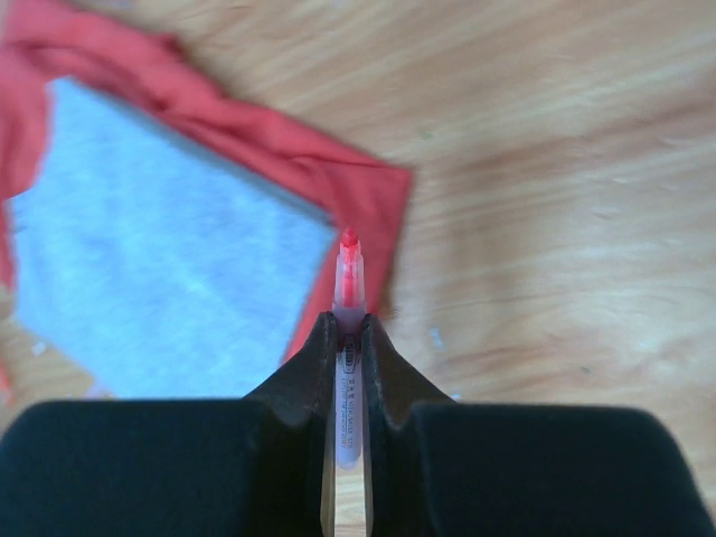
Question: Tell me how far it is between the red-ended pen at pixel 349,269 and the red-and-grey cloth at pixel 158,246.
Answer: Roughly 14.9 centimetres in a straight line.

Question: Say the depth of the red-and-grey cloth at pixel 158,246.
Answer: It's roughly 23.6 centimetres from the lens.

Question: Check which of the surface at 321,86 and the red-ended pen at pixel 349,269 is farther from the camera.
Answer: That would be the surface at 321,86.

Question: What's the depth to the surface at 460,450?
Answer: Around 3.2 centimetres.

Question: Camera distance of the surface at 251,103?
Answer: The surface at 251,103 sits about 24.3 centimetres away.

